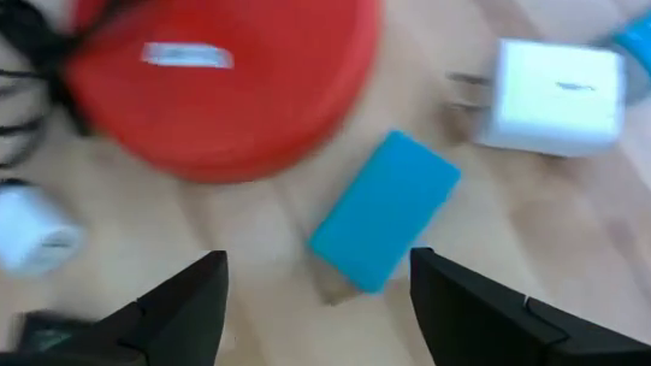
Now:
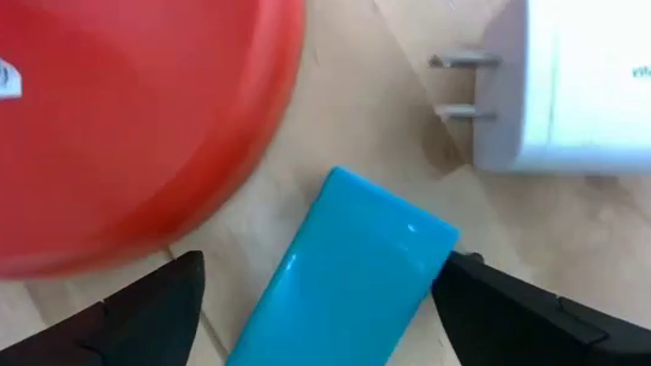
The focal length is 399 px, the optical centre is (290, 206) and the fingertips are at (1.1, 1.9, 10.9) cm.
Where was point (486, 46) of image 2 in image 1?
[481, 71]
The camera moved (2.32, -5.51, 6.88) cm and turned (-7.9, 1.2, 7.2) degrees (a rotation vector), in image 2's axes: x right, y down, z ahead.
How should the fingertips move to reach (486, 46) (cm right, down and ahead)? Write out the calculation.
Same point in image 1: (481, 71)
Lens distortion: small
With the camera's turn undone = (481, 71) rotated by (7.9, -1.2, -7.2) degrees = (460, -16)
Shift in y = -16 − 46 = -62 px
Pixels from centre = -16 − 206 = -222 px
Depth = (focal length × move down − pixels from centre × move ahead) ÷ shift = (399 × (-5.51) − (-222) × 6.88) ÷ (-62) = (-2198.49 − (-1527.36)) ÷ (-62) = -671.13 ÷ (-62) = 10.8 cm
Right of the camera = (x − centre x) × depth ÷ focal length = (486 − 290) × 10.8 ÷ 399 = 5.3 cm
Down from the camera = (y − centre y) × depth ÷ focal length = (46 − 206) × 10.8 ÷ 399 = -4.3 cm
From the fingertips = (right, down, depth) − fingertips = (5.3, -4.3, 10.8) − (1.1, 1.9, 10.9) = (4.2, -6.2, -0.1) cm
Would closing now pinch that exact spot? no
